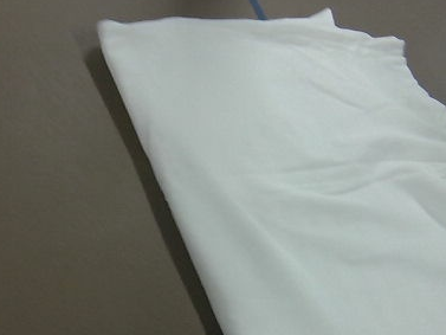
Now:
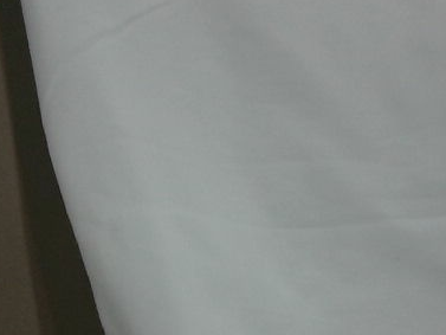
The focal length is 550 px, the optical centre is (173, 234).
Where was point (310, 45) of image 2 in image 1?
out of view
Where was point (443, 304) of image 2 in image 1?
out of view
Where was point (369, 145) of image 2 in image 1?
out of view
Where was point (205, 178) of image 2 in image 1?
out of view
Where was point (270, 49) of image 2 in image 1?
out of view
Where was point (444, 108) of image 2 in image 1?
out of view
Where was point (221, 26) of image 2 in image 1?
out of view
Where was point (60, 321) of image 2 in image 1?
out of view
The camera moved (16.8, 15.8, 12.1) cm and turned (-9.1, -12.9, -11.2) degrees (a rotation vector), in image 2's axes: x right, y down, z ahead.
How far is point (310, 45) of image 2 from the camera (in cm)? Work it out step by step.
Same point in image 1: out of view, so can't triangulate
Estimated depth ≈ 23.2 cm
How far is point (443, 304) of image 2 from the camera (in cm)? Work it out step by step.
Same point in image 1: out of view, so can't triangulate
Estimated depth ≈ 21.7 cm
